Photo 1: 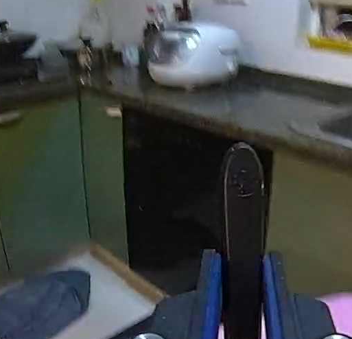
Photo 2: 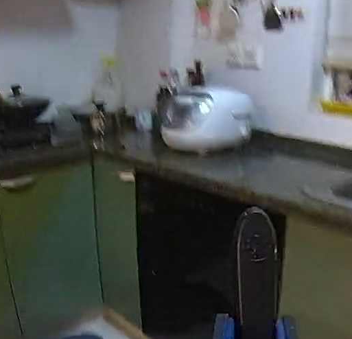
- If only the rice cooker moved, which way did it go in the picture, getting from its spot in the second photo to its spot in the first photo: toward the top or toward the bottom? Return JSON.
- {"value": "toward the top"}
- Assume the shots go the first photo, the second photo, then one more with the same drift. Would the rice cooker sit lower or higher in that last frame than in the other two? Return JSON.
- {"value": "lower"}
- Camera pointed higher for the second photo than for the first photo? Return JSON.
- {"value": "yes"}
